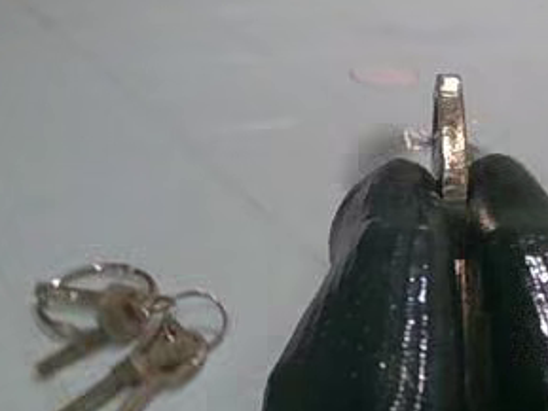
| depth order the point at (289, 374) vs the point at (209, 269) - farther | the point at (209, 269) |
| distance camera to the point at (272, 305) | 296 millimetres |
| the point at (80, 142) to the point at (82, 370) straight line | 179 millimetres |
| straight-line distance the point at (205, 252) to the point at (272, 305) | 46 millimetres |
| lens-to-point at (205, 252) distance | 329 millimetres |
